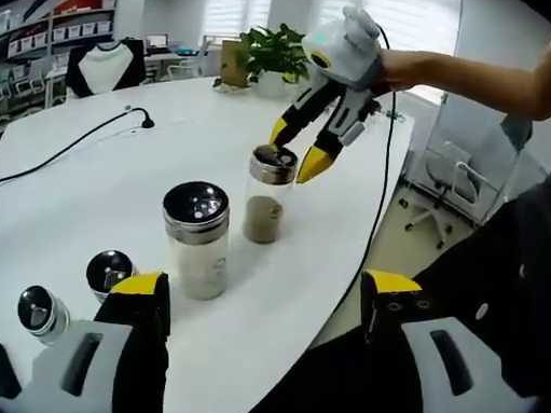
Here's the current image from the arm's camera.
Suppose a radar at the camera lens pinged once. Would the echo off the seasoning bottle at pixel (273, 164) arrive before the echo off the potted plant? -> Yes.
To make the potted plant as far from the camera as the seasoning bottle at pixel (273, 164), which way would the potted plant need to move, away from the camera or toward the camera? -> Toward the camera.
